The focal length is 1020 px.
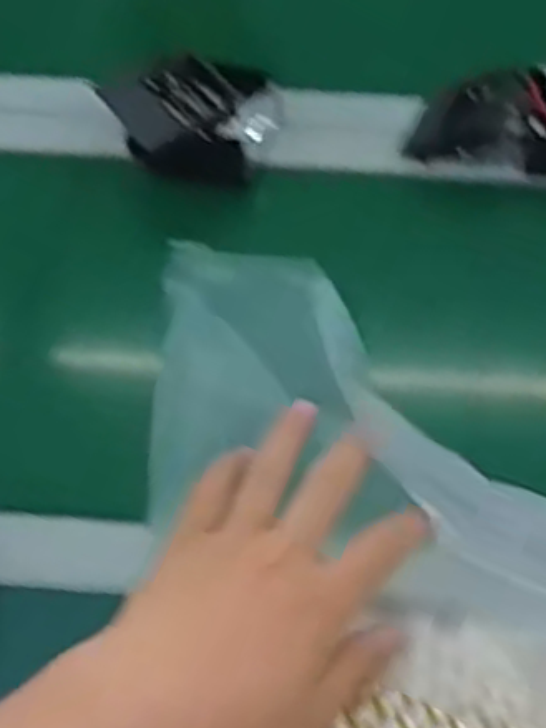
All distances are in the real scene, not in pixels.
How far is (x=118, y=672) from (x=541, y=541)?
166 millimetres

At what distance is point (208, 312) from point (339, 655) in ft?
0.548

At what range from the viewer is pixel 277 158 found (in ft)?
2.468

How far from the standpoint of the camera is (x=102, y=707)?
36.9 centimetres

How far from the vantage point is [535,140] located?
2.418 feet

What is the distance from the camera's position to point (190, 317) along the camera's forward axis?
0.477m

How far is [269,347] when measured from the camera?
480mm

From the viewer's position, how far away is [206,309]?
47.6cm

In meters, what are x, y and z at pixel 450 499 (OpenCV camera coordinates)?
(0.070, 0.053, 0.393)

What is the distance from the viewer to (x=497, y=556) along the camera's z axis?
0.383 metres

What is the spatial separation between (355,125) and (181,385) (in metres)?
0.358

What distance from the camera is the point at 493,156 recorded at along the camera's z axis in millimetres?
738

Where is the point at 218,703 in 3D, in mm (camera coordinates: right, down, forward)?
(-21, 130, 385)

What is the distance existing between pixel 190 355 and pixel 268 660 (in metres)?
0.151

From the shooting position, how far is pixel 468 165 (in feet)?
2.419

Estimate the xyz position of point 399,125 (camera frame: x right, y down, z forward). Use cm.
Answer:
(9.5, -17.9, 76.7)
